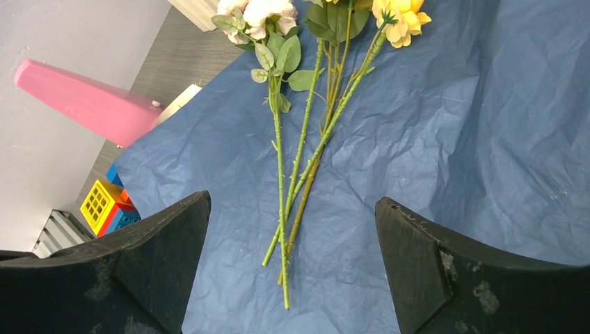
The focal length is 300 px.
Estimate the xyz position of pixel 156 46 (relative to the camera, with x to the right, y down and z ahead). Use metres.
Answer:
(-0.311, -0.271, 0.664)

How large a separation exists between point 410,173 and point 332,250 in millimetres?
107

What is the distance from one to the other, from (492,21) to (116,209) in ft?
1.784

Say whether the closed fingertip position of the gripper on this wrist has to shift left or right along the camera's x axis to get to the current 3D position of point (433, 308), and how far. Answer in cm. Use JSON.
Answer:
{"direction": "right", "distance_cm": 4.3}

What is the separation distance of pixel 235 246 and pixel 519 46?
1.086ft

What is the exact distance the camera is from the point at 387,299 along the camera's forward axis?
0.261 metres

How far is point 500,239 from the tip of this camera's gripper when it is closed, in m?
0.138

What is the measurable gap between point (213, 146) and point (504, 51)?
0.352 metres

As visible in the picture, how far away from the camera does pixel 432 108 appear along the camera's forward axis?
0.270 metres

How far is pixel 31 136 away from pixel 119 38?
0.287m

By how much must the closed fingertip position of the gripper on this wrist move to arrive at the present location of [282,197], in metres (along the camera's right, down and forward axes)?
(-0.013, 0.017, 0.194)

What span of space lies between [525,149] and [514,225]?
46 mm

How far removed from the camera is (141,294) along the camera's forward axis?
86mm

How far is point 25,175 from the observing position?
2.067 ft

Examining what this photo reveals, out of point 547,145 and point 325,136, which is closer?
point 547,145

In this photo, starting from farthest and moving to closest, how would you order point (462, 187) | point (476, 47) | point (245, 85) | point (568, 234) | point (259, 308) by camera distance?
point (245, 85)
point (259, 308)
point (476, 47)
point (462, 187)
point (568, 234)

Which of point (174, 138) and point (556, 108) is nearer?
point (556, 108)

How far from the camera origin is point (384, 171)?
0.290 meters

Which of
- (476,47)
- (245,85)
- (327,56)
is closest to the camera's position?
(476,47)

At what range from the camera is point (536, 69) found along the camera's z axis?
0.612 feet

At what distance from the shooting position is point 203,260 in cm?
38.0

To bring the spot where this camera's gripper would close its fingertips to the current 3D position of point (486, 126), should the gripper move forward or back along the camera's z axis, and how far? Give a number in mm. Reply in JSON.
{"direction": "forward", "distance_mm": 54}

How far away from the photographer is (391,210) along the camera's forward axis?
0.415ft

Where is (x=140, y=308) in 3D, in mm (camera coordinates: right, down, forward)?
(-45, 40, 86)

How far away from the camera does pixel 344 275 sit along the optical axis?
0.953ft

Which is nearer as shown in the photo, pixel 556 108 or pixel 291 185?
pixel 556 108

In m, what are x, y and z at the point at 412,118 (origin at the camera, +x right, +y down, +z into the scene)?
(0.110, -0.047, 0.284)
